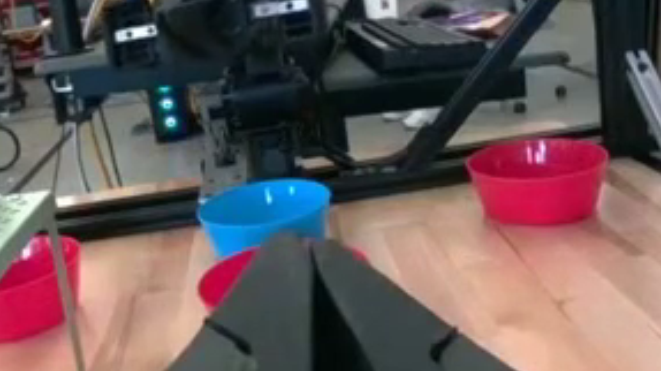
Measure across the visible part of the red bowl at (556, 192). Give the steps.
Actual size ≈ 11.6 cm
Edges: (473, 182), (599, 182)
Size in the image = 599 − 473 = 126 px
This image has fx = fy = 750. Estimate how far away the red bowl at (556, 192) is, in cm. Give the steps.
Depth = focal length × actual size / size in the image = 750 × 11.6 / 126 = 69.0 cm
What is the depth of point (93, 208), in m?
0.992
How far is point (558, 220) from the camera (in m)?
0.708
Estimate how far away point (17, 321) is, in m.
0.657
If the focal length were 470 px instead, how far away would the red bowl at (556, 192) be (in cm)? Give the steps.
Depth = focal length × actual size / size in the image = 470 × 11.6 / 126 = 43.3 cm
